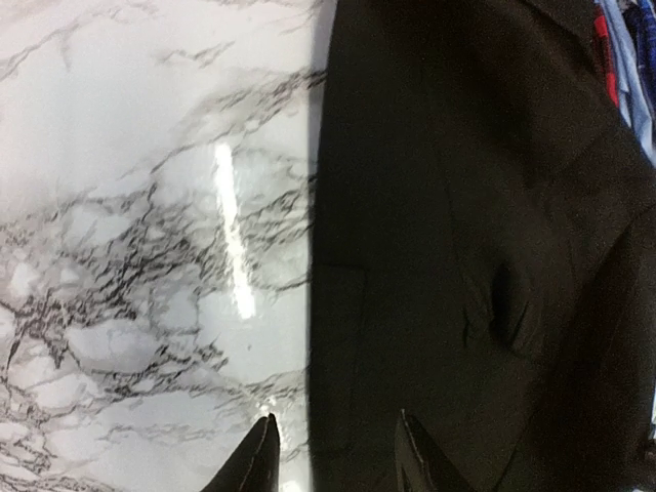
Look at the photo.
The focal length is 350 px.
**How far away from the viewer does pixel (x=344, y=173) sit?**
14.8 cm

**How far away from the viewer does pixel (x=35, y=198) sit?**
10.3 cm

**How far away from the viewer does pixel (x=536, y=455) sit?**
20.4 cm

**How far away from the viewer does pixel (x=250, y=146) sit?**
13.8 cm

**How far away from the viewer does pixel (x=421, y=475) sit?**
6.4 cm

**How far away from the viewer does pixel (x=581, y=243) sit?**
21.1 cm

